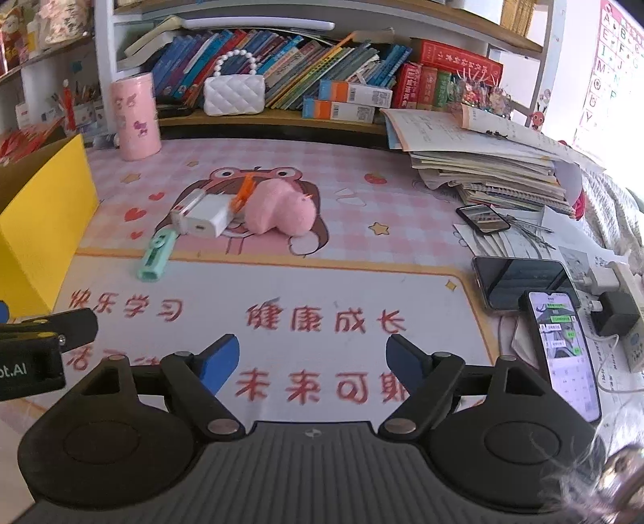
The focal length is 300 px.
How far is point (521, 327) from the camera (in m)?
0.25
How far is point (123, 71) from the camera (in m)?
0.48
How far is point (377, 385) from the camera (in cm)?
21.8
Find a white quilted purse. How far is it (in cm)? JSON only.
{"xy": [231, 93], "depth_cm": 52.7}
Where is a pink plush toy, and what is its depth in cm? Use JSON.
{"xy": [273, 204], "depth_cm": 31.8}
